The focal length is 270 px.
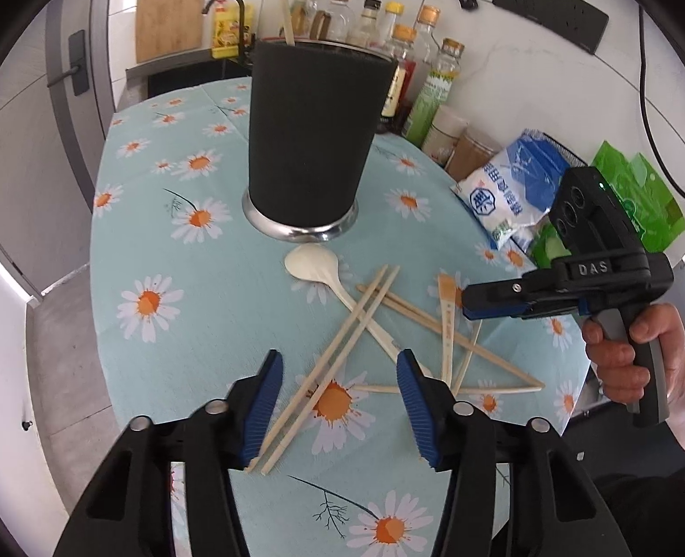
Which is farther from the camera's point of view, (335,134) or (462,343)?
(462,343)

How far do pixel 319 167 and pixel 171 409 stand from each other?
20.0 cm

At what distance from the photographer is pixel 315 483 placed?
0.441 feet

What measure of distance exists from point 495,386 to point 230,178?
33.9 centimetres

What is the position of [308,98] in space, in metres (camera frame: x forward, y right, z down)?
(0.143, -0.021, -0.113)

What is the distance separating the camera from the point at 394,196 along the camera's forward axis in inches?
12.19

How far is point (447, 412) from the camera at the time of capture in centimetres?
7.5

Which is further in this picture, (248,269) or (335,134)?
(248,269)

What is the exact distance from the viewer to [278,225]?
23.5cm

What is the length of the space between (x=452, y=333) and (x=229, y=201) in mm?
241

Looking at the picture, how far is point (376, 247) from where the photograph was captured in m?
0.26

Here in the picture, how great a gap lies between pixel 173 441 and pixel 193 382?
108mm

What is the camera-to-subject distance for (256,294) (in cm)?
20.2

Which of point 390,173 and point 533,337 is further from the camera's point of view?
point 390,173

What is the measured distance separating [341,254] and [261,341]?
4.12 inches

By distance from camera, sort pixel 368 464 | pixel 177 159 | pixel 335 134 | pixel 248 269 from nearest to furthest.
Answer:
pixel 368 464, pixel 335 134, pixel 248 269, pixel 177 159

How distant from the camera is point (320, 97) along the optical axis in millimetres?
143

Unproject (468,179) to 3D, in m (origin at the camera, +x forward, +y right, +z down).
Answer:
(0.321, 0.168, -0.134)

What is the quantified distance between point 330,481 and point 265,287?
0.490 feet

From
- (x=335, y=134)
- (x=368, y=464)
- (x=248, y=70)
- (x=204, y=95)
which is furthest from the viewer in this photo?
(x=248, y=70)

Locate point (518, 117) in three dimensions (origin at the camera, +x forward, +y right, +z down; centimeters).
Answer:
(28.8, 25.8, -24.1)

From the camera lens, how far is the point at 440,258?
267mm

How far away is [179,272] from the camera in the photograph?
197 millimetres
